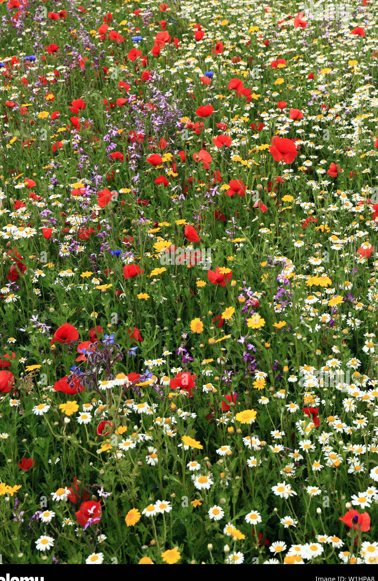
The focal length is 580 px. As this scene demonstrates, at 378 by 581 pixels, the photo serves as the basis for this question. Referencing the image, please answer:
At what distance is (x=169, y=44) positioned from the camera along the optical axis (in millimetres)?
6908

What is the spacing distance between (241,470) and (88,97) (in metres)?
4.66

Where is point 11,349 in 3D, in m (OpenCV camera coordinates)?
(-1.03, 0.34, 3.35)

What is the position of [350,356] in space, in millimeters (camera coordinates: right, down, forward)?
(833, 342, 3008)

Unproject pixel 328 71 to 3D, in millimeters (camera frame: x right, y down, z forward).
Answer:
(1366, -2150, 5660)

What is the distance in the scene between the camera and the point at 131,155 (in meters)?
4.83

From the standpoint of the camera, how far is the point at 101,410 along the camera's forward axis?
2.55 metres

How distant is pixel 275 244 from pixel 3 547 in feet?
8.06

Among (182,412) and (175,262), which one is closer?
(182,412)

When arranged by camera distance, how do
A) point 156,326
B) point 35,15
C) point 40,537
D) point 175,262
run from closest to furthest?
point 40,537 < point 156,326 < point 175,262 < point 35,15

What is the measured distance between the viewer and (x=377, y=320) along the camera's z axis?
3.18 metres

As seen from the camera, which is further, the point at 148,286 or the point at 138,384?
the point at 148,286

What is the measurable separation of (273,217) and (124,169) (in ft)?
4.62

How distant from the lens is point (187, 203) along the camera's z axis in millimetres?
4340

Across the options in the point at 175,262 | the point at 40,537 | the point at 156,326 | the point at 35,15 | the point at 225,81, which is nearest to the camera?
the point at 40,537

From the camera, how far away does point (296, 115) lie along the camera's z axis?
15.3 feet

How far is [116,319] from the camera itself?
3345 millimetres

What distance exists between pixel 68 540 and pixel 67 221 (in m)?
2.45

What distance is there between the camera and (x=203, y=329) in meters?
3.24

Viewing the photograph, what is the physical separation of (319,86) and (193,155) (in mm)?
1654

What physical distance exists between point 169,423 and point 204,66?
488 centimetres

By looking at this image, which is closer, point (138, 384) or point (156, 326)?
point (138, 384)

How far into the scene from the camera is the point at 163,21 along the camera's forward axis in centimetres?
706
